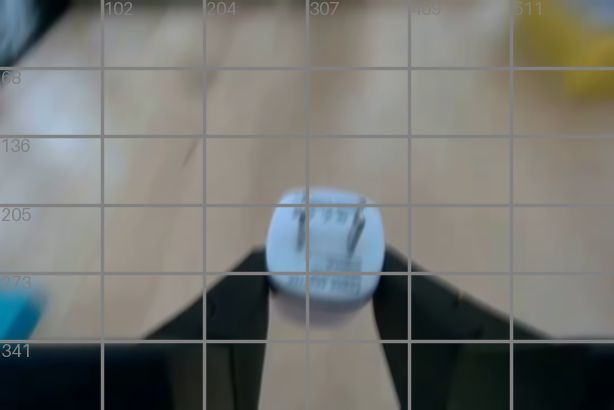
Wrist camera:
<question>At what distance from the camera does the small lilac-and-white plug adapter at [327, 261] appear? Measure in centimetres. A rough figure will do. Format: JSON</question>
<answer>{"result_cm": 9}</answer>
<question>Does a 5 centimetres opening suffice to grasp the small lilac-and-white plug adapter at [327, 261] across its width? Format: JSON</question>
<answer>{"result": true}</answer>
